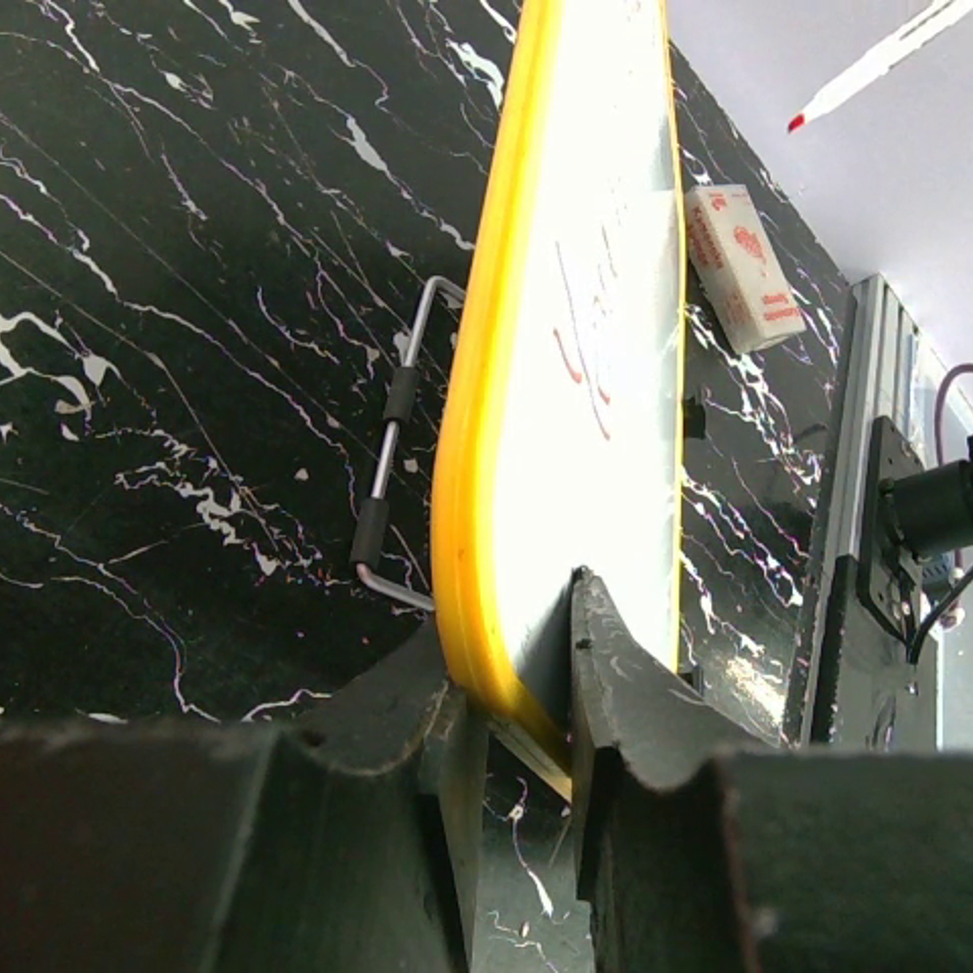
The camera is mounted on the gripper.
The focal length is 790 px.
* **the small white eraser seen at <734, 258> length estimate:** 11.8 cm
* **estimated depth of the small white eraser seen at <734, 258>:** 52.4 cm
